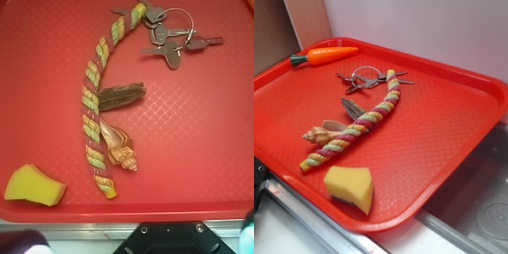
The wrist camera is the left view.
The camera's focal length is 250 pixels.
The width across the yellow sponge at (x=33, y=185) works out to 3 centimetres.
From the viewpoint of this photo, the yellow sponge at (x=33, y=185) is 26 centimetres away.
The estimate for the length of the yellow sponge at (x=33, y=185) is 6 centimetres.
